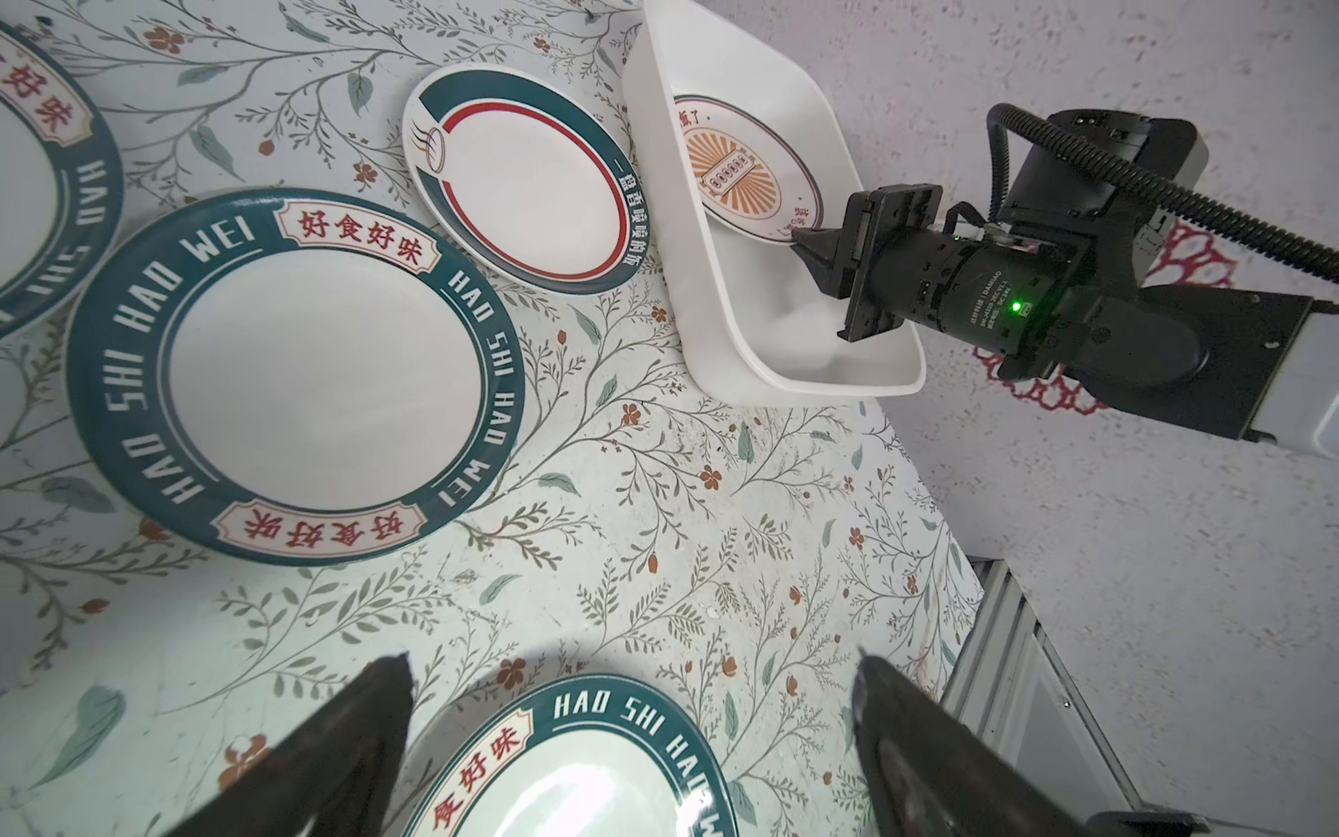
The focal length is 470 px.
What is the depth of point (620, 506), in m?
0.301
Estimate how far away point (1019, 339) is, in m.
0.260
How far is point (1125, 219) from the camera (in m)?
0.223
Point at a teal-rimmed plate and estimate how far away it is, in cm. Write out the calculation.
Position in the image: (295, 381)
Opposite edges: (274, 562), (315, 191)
Apparent size = sqrt((315 - 274)^2 + (562 - 191)^2) = 373 px
Actual size: about 18.2 cm
Depth = focal length * actual size / apparent size = 470 * 18.2 / 373 = 22.9 cm
